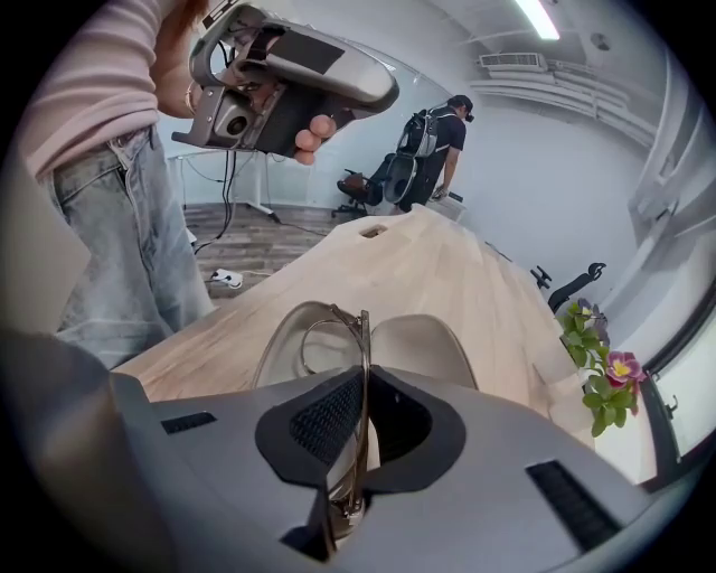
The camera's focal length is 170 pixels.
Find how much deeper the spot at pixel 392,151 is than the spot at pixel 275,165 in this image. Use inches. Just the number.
18.2

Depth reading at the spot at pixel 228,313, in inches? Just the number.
5.8

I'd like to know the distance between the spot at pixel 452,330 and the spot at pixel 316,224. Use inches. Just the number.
77.7

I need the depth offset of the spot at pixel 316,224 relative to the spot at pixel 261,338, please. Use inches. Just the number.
68.8

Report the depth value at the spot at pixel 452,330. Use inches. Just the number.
8.7

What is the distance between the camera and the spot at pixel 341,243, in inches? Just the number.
12.1

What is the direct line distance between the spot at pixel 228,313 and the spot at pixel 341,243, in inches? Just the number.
8.5

